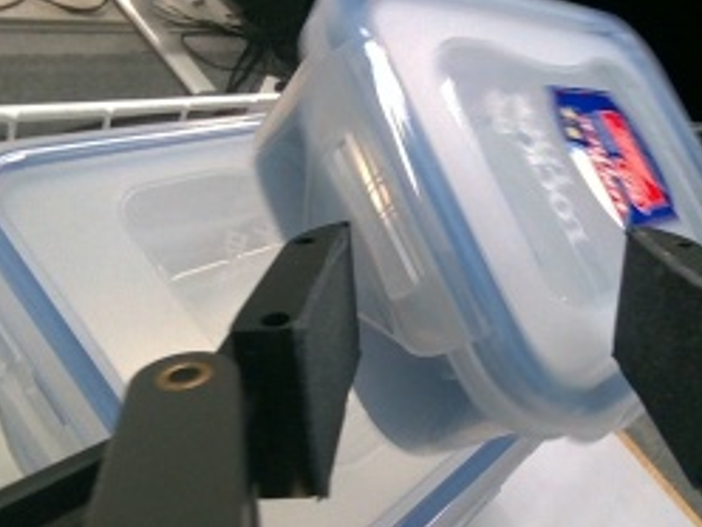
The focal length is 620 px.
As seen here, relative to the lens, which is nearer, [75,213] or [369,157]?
[369,157]

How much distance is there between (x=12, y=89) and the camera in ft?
4.960

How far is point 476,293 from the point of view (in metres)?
0.116

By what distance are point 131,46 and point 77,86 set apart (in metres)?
0.268

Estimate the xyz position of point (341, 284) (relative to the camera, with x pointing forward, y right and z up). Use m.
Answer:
(0.097, -0.001, -0.003)

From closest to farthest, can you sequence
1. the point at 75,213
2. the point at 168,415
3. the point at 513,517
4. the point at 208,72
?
the point at 168,415 < the point at 75,213 < the point at 513,517 < the point at 208,72

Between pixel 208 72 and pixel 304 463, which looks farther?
pixel 208 72

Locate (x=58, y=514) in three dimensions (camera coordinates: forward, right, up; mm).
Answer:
(73, -32, -28)

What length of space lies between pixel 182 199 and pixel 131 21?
6.338 ft

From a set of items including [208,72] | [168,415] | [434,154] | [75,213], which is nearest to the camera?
[168,415]

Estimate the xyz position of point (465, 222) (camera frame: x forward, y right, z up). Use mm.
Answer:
(119, 23, 8)

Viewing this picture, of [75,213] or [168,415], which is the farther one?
[75,213]

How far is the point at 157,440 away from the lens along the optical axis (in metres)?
0.066

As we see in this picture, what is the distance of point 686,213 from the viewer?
16.7cm

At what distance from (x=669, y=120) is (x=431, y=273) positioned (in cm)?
11.9

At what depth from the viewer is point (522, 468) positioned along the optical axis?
1.592ft

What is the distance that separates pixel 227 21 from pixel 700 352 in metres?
2.200

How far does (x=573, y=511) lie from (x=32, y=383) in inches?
18.13

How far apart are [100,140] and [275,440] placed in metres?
0.112

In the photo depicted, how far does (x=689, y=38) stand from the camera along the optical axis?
102.2cm

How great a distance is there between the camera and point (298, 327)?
7.6cm

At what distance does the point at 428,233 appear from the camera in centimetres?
11.7

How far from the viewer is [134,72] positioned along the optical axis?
173.6 centimetres
